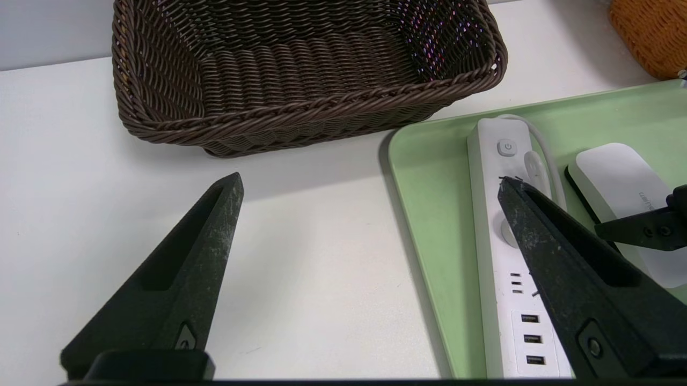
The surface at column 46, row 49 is 0.020 metres above the table.
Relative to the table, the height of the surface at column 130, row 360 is 0.237 metres.
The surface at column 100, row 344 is 0.234 metres above the table.
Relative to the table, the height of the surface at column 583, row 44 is 0.000 metres.
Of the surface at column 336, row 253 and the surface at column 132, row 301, the surface at column 336, row 253 is lower.
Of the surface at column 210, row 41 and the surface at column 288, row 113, the surface at column 288, row 113 is higher.
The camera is 0.302 metres above the table.
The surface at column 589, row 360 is 0.216 metres above the table.
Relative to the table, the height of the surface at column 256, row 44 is 0.017 metres.
